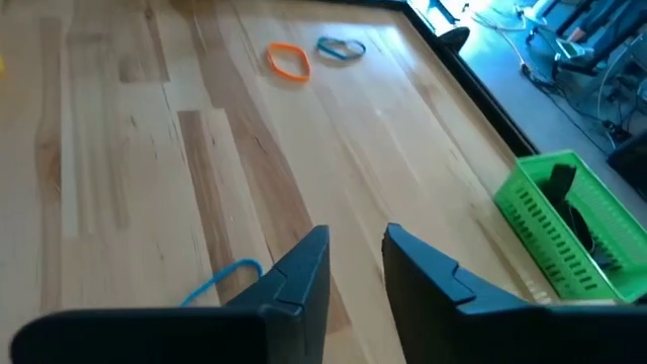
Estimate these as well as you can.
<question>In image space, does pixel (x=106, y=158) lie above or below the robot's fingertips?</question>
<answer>Above.</answer>
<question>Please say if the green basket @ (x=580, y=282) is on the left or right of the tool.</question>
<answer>Right.</answer>
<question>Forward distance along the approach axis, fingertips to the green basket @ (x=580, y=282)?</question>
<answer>0.154 m.</answer>
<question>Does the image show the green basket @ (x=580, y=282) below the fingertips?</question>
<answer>Yes.</answer>
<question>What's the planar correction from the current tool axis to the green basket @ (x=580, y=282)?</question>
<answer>Right: 0.221 m / down: 0.137 m.</answer>
